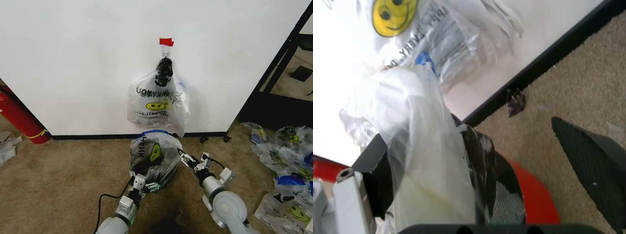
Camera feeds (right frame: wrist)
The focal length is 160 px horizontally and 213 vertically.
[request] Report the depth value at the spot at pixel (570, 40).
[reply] The depth is 15.6 inches.
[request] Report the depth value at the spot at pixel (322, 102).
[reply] The depth is 20.2 inches.
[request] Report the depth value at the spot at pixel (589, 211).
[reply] The depth is 11.6 inches.
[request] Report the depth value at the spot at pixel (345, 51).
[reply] The depth is 15.9 inches.
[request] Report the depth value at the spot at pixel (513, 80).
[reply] The depth is 18.7 inches.
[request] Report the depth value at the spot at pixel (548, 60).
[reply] The depth is 17.0 inches.
